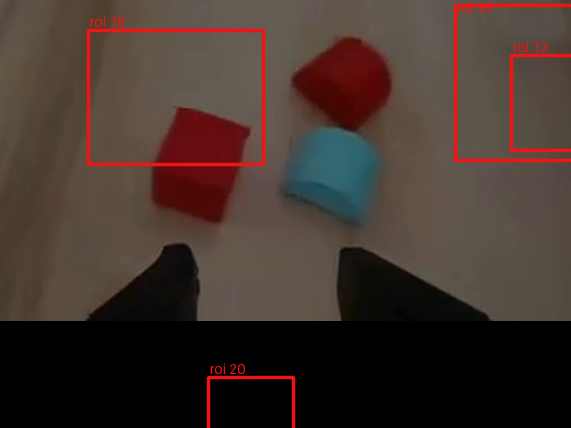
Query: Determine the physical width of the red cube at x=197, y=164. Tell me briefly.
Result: Maybe 3.0 cm.
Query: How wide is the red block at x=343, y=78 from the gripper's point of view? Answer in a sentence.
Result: I'd estimate 3.8 cm.
